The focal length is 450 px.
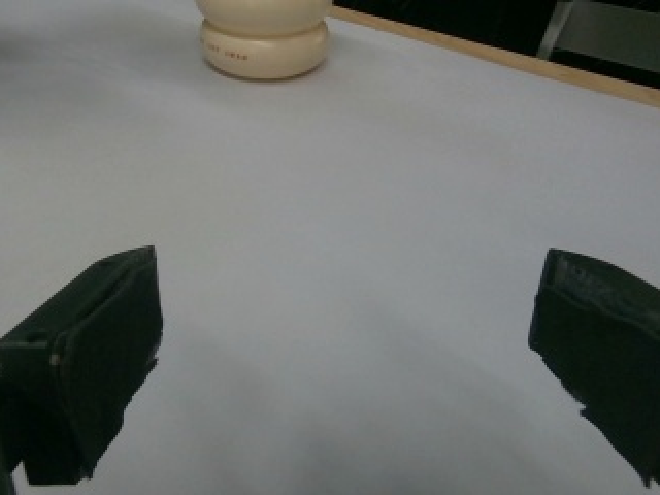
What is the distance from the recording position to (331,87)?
1.106 ft

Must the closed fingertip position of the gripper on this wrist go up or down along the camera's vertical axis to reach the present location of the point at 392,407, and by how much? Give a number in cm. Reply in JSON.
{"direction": "down", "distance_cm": 5.0}

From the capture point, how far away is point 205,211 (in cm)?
22.5

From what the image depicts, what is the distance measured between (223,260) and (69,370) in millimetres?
145

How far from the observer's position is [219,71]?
1.136 feet

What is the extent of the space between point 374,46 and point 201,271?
29.9 centimetres

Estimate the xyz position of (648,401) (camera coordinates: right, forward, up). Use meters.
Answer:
(0.047, 0.069, -0.023)

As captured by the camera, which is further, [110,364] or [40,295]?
[40,295]

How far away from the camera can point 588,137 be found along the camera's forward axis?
30.8 cm

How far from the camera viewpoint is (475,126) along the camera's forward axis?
30.8cm

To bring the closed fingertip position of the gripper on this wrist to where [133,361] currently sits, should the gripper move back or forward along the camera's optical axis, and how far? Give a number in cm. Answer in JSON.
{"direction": "back", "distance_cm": 3.7}

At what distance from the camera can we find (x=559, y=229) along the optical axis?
235 millimetres

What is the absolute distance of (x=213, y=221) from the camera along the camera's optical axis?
0.721 ft

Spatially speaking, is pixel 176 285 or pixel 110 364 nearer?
pixel 110 364

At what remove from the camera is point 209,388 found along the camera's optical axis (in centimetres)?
15.7

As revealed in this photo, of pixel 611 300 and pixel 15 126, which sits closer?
pixel 611 300

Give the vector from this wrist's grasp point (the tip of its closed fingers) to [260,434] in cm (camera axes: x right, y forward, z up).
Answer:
(-2.4, 3.5, -5.6)

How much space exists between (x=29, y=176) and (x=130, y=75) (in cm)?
13.3

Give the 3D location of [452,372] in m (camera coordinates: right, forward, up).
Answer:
(0.045, 0.171, -0.047)

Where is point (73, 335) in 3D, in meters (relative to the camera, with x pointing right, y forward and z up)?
(-0.036, 0.060, -0.012)

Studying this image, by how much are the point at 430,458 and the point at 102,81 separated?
1.073 feet

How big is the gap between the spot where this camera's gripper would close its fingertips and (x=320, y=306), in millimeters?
78

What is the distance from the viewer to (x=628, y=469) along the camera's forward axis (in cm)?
15.1

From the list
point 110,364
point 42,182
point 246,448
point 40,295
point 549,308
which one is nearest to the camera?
point 110,364

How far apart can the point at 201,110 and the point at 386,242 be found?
0.168 meters

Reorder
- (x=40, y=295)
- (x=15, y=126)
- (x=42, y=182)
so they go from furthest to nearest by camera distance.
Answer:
(x=15, y=126), (x=42, y=182), (x=40, y=295)

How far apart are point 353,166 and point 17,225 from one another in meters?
0.179
